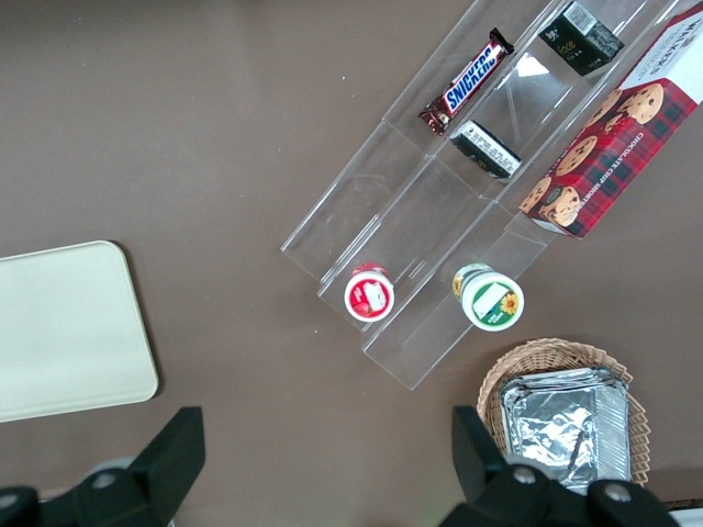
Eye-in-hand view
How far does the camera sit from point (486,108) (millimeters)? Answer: about 578 millimeters
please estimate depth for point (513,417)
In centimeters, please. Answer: about 61 centimeters
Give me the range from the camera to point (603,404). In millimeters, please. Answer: about 598 millimeters
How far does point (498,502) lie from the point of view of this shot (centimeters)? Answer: about 9 centimeters
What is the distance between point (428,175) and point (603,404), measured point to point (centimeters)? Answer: about 39 centimeters
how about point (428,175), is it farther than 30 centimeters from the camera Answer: yes
